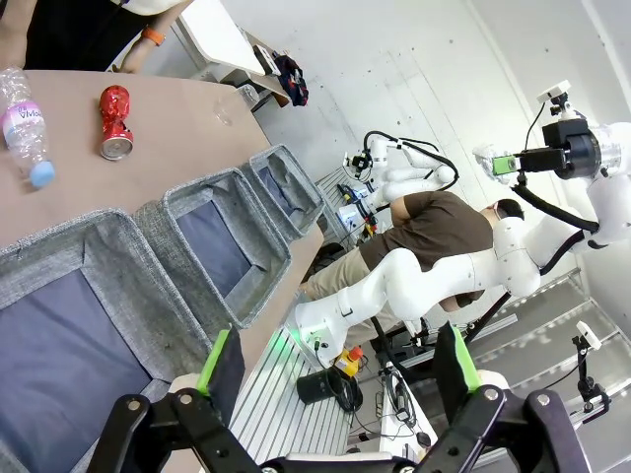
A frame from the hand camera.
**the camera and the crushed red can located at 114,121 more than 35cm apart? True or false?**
true

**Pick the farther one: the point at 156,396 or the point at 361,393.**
the point at 361,393

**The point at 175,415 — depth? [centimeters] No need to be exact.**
9cm

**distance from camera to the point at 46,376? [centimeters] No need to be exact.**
26cm

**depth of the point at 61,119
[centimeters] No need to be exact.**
40cm

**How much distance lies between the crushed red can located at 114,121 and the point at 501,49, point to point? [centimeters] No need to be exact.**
374cm

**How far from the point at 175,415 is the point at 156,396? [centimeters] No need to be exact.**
34cm

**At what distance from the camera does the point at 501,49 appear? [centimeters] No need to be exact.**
294cm

